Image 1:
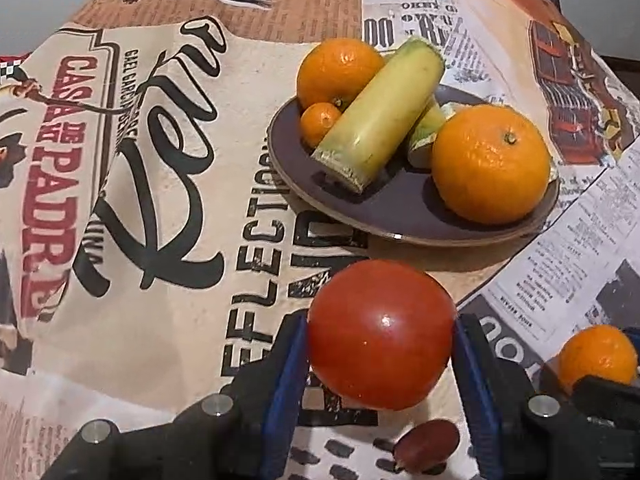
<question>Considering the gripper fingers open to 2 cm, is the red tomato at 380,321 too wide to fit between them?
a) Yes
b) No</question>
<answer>a</answer>
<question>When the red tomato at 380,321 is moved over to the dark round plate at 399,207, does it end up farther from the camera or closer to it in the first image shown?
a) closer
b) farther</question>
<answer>b</answer>
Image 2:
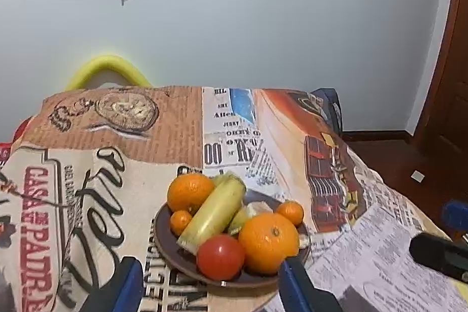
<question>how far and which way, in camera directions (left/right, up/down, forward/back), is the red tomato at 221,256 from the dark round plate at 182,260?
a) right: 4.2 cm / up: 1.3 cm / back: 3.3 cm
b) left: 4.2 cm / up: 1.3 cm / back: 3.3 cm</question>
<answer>a</answer>
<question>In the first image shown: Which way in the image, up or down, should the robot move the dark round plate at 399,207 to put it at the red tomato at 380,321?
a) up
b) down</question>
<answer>b</answer>
